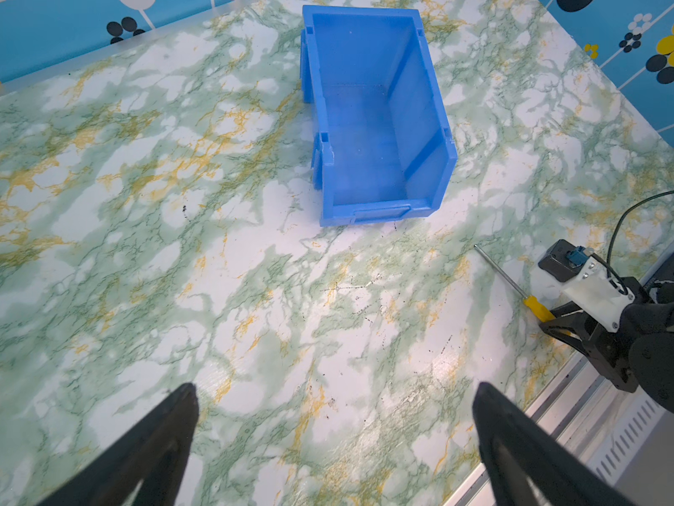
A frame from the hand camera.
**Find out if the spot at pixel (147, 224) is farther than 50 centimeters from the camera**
No

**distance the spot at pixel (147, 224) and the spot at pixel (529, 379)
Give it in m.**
About 0.537 meters

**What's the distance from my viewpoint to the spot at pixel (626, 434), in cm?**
About 40.1 centimeters

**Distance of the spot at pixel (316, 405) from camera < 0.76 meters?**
Yes

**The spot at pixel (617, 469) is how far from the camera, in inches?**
About 15.3 inches

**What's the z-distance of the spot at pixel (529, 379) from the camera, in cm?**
About 39.5 centimeters

